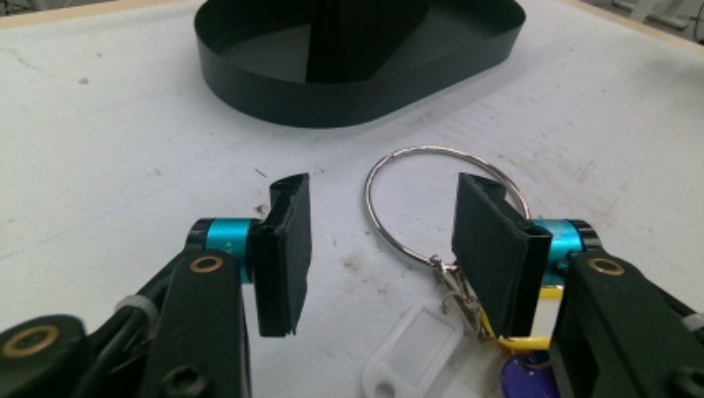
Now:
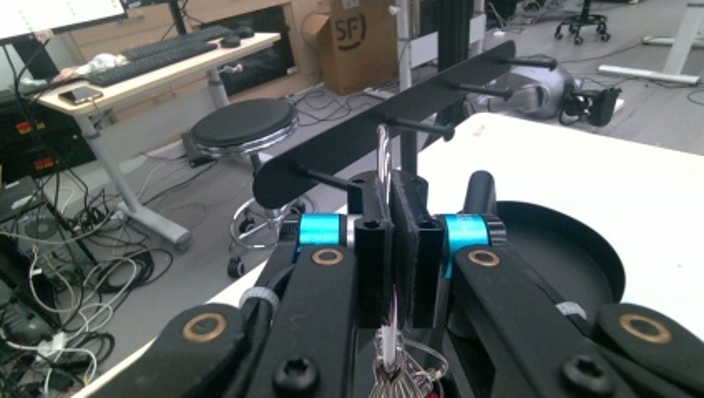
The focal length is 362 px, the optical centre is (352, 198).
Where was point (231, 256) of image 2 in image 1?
hidden
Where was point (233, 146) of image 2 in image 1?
out of view
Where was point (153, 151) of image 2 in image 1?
out of view
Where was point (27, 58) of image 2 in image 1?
out of view
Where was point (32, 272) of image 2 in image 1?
out of view
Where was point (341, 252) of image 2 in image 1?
on the gripper
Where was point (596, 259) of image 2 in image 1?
[506, 28]
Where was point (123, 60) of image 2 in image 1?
out of view
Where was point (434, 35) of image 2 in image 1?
out of view
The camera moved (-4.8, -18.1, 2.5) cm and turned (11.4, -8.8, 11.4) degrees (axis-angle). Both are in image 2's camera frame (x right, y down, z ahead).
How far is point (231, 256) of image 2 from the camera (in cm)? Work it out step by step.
In image 1: hidden, so can't triangulate
Depth ≈ 133.1 cm
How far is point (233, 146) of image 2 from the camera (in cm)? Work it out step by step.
In image 1: out of view, so can't triangulate
Depth ≈ 95.2 cm
